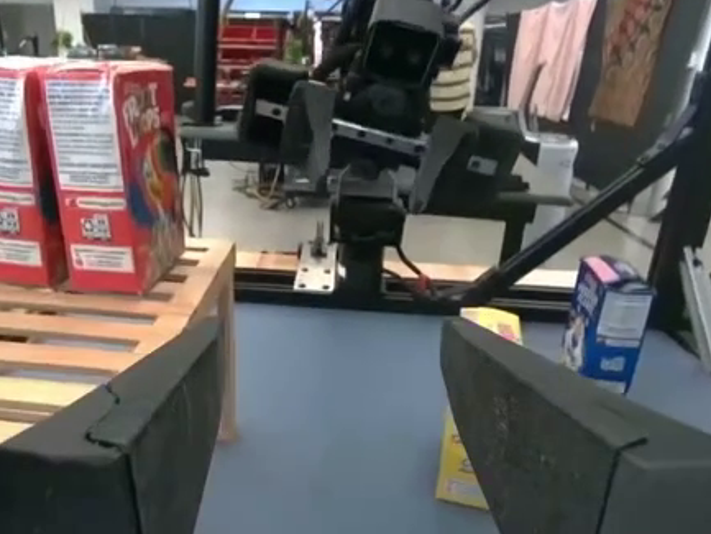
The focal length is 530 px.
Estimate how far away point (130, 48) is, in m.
5.401
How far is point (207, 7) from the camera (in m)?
1.070
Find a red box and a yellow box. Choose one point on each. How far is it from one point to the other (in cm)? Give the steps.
Red box: at (109, 96), depth ≈ 25.8 cm
Yellow box: at (458, 490), depth ≈ 36.8 cm
Gap across the image ≈ 31.9 cm
Depth gap = 36.8 - 25.8 = 11.0 cm
Total distance = sqrt(gap across the image^2 + depth gap^2) = sqrt(31.9^2 + 11.0^2) = 33.7 cm
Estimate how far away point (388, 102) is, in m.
0.359
